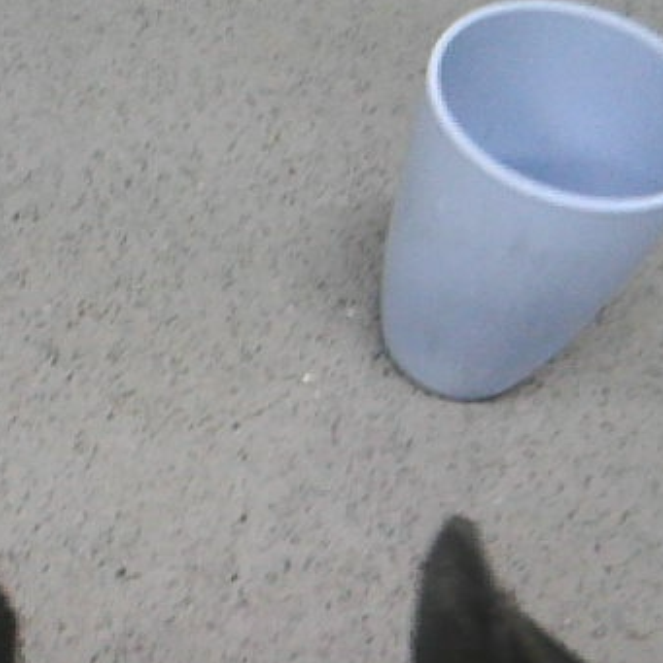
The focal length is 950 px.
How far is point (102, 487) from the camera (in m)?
0.296
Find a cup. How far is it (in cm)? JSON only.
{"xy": [568, 133], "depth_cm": 29.6}
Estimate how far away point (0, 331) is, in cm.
32.4
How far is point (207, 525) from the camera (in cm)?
29.2
